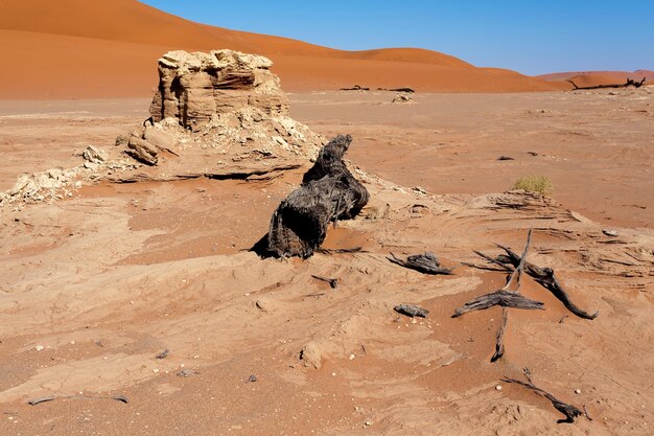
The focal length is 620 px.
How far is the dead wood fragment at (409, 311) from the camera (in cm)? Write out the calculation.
Endpoints: (393, 308), (428, 313)
True size: about 29.0 cm
Size in the image = sqrt((428 - 393)^2 + (313 - 308)^2) = 35 px
Distance from the camera = focal length * true size / size in the image = 620 * 29.0 / 35 = 513.7 cm
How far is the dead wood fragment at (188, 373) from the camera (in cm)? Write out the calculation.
Endpoints: (176, 372), (197, 372)
True size: about 14.9 cm
Size in the image = 197 - 176 = 21 px
Distance from the camera = focal length * true size / size in the image = 620 * 14.9 / 21 = 439.9 cm
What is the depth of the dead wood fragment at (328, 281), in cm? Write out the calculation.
Endpoints: (311, 276), (338, 281)
True size: about 26.0 cm
Size in the image = sqrt((338 - 311)^2 + (281 - 276)^2) = 27 px
Distance from the camera = focal length * true size / size in the image = 620 * 26.0 / 27 = 597.0 cm
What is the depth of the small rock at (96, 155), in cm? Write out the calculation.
Endpoints: (83, 150), (106, 161)
True size: about 37.4 cm
Size in the image = sqrt((106 - 83)^2 + (161 - 150)^2) = 25 px
Distance from the camera = focal length * true size / size in the image = 620 * 37.4 / 25 = 927.5 cm
